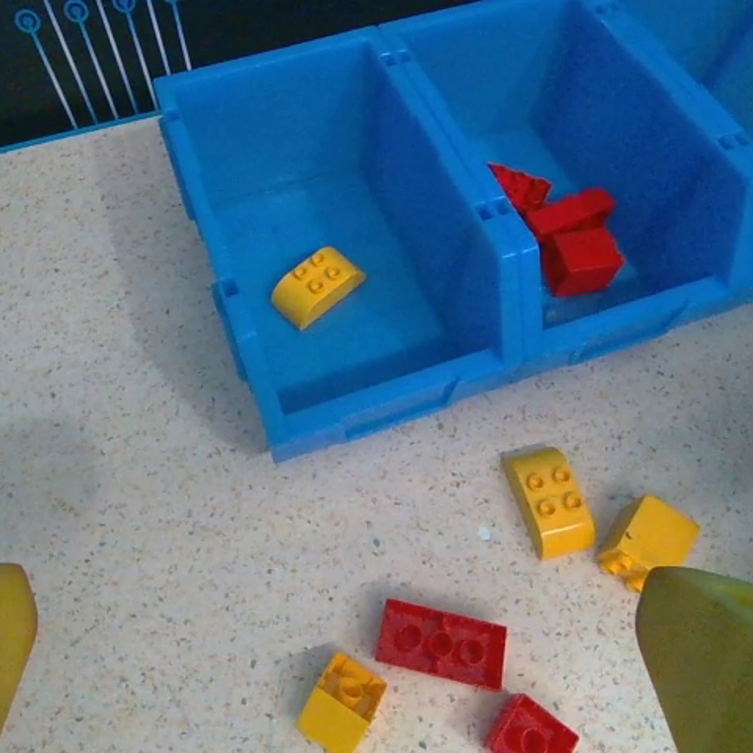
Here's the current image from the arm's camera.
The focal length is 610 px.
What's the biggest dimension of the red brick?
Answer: 0.065m
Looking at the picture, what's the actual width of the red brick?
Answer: 0.031m
